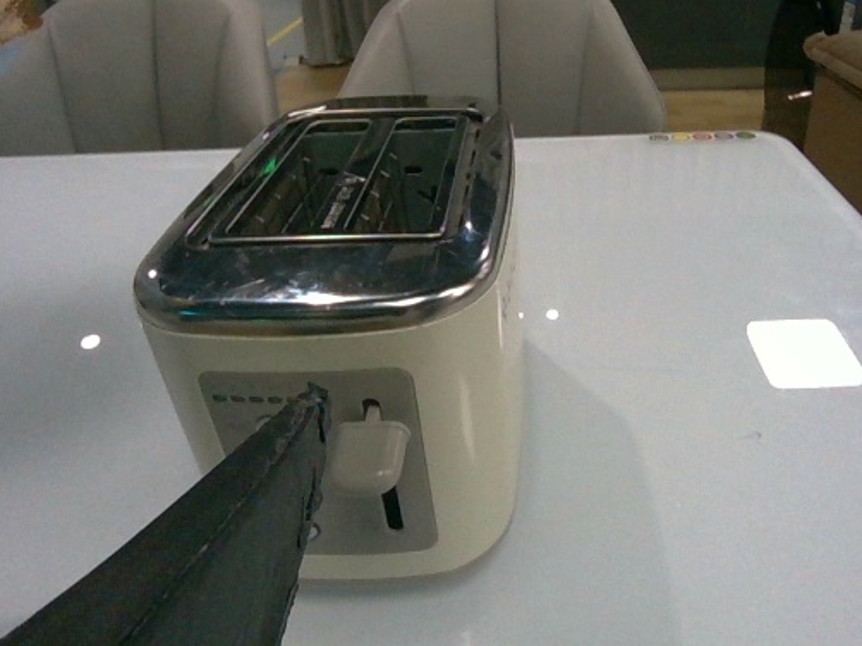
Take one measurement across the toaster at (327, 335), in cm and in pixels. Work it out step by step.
Real size ≈ 27.1 cm
Edges: (319, 105), (337, 579)
Size in the image = sqrt((337 - 319)^2 + (579 - 105)^2) = 474 px
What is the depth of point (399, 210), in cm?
41.1
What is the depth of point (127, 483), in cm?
41.7
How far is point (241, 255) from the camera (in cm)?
27.4
